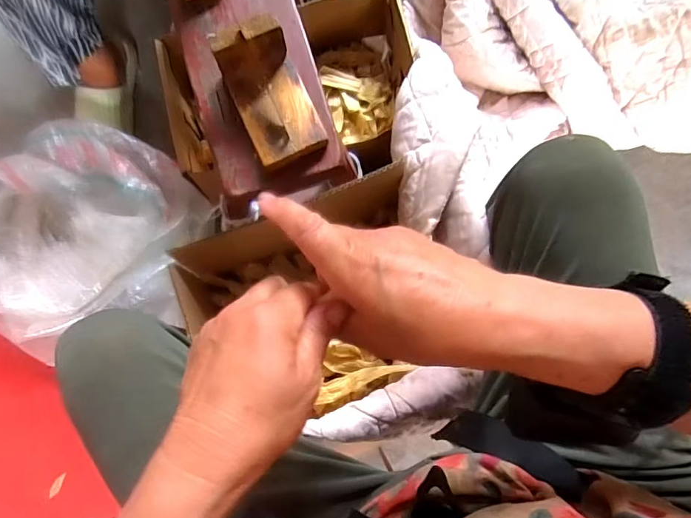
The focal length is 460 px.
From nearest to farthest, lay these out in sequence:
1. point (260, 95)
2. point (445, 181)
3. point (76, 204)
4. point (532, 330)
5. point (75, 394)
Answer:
1. point (532, 330)
2. point (75, 394)
3. point (260, 95)
4. point (445, 181)
5. point (76, 204)

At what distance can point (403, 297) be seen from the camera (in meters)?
0.227

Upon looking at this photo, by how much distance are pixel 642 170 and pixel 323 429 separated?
787mm

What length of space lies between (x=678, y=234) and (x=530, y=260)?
0.643m

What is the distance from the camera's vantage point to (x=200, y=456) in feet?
0.663

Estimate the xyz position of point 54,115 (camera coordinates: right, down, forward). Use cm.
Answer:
(-60.4, -29.5, 95.1)

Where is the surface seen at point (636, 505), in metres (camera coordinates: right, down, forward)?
(0.161, 0.137, 0.255)

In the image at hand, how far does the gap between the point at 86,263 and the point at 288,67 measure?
53.6 centimetres

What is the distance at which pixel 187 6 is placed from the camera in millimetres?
460

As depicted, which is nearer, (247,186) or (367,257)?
(367,257)

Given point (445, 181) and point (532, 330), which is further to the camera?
point (445, 181)

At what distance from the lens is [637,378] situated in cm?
21.6

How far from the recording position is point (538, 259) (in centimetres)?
37.4

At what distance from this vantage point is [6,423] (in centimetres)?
79.0

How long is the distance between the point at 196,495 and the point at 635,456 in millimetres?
315

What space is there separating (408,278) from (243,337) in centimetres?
8.7

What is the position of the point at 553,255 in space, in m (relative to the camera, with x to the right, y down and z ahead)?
(0.161, -0.002, 0.367)

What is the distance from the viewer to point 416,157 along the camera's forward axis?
54.7 cm

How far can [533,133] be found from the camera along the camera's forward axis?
72.8cm

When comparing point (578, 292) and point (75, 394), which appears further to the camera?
point (75, 394)

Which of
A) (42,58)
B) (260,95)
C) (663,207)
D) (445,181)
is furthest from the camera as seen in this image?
(663,207)

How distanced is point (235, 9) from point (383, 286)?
1.181 ft

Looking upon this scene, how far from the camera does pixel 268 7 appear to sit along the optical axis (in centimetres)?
45.5
